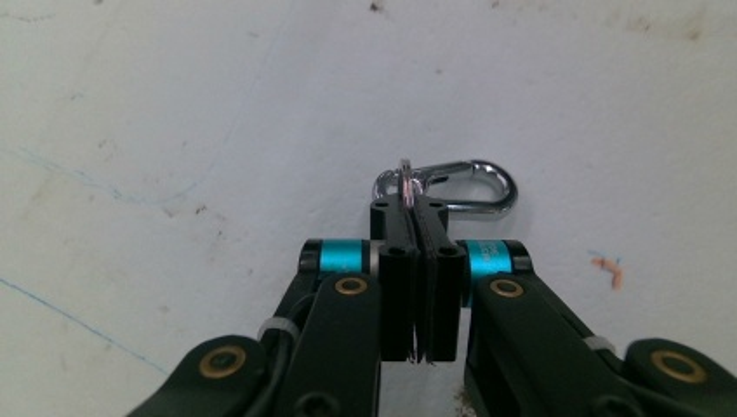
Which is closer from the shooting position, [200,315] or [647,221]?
[647,221]

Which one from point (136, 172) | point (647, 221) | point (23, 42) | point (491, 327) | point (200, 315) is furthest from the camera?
point (23, 42)

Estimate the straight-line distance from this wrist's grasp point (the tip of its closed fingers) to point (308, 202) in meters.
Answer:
0.05

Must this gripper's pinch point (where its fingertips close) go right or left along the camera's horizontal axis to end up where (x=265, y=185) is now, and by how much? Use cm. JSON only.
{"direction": "left", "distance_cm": 5.2}

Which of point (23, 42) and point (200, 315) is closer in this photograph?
point (200, 315)

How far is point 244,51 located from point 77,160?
0.311 ft

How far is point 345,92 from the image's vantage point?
15.7cm

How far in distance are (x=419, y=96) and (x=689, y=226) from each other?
10.1cm

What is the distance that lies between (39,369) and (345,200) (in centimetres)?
14.3

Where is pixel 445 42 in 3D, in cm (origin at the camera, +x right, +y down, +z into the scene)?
(3.1, -6.8, 15.4)

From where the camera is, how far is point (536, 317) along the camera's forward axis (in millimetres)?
61

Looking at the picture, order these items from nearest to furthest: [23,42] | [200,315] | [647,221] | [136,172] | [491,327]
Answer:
[491,327]
[647,221]
[200,315]
[136,172]
[23,42]

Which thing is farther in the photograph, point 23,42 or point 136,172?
point 23,42

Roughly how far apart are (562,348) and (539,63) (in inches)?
4.84

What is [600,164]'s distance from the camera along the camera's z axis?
0.425ft

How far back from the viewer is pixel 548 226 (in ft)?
0.42

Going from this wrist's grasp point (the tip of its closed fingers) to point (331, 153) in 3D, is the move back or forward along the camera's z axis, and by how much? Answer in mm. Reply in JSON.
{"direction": "forward", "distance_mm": 38}

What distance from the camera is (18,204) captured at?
0.18m

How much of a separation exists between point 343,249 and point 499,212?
0.07 metres

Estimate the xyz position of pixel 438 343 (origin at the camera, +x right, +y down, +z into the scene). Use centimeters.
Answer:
(1.5, 2.8, 7.8)

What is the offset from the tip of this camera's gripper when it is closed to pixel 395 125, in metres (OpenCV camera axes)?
(0.001, -0.040, 0.035)

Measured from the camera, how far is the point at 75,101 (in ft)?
0.61

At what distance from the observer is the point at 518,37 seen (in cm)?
14.8

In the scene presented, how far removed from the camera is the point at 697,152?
12.4 centimetres

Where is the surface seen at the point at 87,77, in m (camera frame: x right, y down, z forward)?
(-0.142, -0.067, 0.190)

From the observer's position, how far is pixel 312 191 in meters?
0.15

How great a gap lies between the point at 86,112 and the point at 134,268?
0.09m
